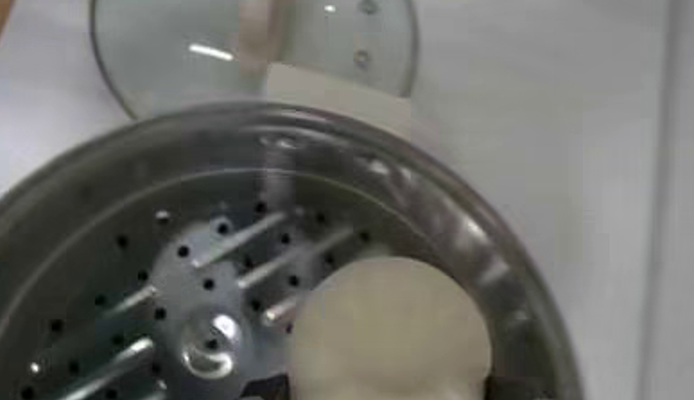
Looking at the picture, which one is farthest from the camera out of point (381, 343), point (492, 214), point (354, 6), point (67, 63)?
point (354, 6)

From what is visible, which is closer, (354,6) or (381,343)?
(381,343)

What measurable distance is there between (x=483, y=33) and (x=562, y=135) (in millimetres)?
123

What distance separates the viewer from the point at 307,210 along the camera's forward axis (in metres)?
0.341

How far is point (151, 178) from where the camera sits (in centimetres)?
31.7

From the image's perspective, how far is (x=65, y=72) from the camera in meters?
0.499

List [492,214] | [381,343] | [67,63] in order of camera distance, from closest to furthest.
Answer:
[381,343] → [492,214] → [67,63]

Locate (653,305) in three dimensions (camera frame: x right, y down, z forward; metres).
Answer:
(0.279, 0.096, 0.519)

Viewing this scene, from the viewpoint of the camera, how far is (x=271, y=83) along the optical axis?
31.1 cm

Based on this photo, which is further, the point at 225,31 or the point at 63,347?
the point at 225,31

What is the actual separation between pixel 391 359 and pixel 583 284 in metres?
0.364

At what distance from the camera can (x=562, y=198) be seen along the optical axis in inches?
21.10

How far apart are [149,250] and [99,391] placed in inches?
3.07

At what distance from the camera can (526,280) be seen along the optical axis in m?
0.274

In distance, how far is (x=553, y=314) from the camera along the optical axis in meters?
0.269

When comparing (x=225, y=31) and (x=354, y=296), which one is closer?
(x=354, y=296)

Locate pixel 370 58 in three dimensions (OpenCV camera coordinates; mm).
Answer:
(21, -127, 542)

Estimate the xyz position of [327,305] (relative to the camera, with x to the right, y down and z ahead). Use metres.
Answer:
(-0.007, 0.040, 0.221)

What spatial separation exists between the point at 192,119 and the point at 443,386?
165mm

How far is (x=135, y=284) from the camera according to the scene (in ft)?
1.038

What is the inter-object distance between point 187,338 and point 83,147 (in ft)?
0.372

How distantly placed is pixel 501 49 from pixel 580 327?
0.269m

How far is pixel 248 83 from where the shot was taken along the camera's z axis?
517mm
